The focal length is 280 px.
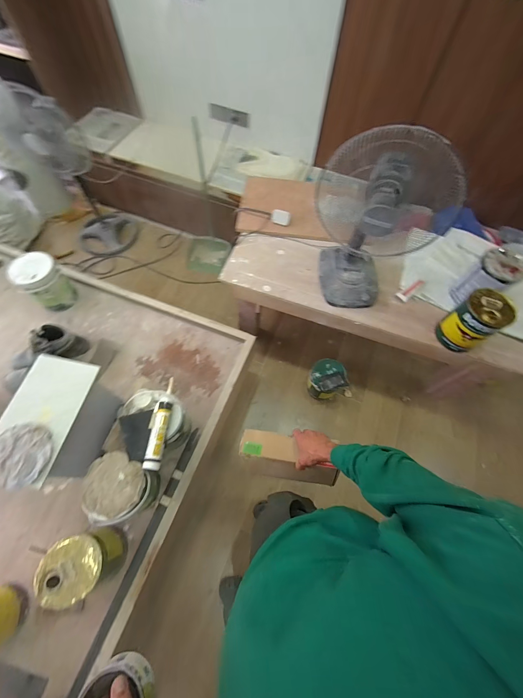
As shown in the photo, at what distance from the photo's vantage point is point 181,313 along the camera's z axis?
133.1 cm

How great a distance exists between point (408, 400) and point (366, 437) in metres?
0.361

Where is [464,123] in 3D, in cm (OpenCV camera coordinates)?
(92.7, -103.2, 128.9)

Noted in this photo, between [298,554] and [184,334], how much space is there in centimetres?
103.6

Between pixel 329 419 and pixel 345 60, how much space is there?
1713 millimetres

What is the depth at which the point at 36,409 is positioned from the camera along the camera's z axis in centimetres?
81.6

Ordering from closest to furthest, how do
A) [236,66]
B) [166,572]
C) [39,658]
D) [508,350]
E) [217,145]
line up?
1. [39,658]
2. [508,350]
3. [166,572]
4. [236,66]
5. [217,145]

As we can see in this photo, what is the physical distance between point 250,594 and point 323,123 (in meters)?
1.940

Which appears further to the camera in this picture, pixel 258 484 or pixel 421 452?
pixel 421 452

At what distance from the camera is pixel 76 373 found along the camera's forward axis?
863 millimetres

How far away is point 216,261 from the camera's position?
190.9cm

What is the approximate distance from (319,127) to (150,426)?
1.713 meters

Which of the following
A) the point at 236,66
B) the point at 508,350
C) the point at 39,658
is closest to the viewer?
the point at 39,658

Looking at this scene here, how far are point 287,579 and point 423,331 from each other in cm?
105.9

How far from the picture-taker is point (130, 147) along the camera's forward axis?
1688mm

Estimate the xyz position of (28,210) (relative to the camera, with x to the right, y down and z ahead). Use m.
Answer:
(-1.610, -0.954, 1.949)

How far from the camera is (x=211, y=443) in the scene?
4.414ft

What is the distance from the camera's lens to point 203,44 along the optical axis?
1420 millimetres

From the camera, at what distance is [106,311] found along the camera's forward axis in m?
1.386

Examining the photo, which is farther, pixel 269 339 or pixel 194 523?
pixel 269 339

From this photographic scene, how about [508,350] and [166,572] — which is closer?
[508,350]

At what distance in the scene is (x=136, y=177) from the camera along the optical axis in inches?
68.07

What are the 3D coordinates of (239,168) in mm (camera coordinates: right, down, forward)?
(-138, -1134, 1770)
